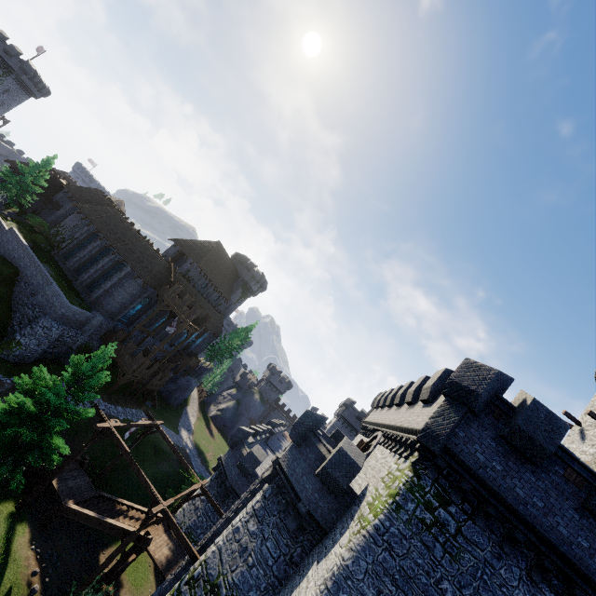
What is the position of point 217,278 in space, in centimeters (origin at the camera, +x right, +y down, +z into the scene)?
(-1388, -329, 5134)

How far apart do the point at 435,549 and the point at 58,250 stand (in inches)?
1773

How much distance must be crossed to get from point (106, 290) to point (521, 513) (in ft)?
127

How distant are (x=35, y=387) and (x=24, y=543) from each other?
8703 mm

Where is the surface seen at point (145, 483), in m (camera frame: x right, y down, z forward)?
(-9.07, 11.07, 17.75)

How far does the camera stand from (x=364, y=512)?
11805 millimetres

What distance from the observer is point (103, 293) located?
3394 centimetres

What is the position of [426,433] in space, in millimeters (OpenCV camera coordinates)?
(4837, 5119, 11258)

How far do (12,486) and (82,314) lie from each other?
18.7 m

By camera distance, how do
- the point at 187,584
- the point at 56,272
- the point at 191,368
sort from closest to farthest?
the point at 187,584
the point at 56,272
the point at 191,368

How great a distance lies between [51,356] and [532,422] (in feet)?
124

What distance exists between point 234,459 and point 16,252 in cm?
3111

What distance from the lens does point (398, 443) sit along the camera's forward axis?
597 inches

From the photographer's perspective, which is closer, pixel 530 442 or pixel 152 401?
pixel 530 442

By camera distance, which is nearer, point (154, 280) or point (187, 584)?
point (187, 584)

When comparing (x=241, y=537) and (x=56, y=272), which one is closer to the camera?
(x=241, y=537)

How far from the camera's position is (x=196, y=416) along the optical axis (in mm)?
57500

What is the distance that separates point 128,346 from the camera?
110 feet

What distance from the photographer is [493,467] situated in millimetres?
10430

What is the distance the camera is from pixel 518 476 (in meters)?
10.3

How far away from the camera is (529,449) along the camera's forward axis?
10219 millimetres

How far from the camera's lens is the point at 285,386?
73750mm

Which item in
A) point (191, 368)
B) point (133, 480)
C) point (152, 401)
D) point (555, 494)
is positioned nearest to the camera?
point (555, 494)
